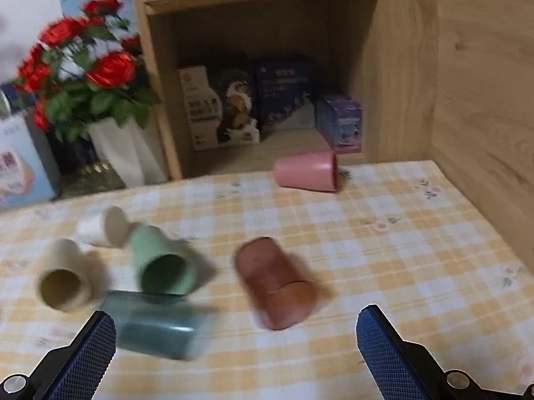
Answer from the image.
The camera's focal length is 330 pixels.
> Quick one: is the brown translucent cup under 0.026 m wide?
No.
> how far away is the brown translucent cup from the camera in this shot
0.315 m.
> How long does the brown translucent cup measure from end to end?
0.108 m.
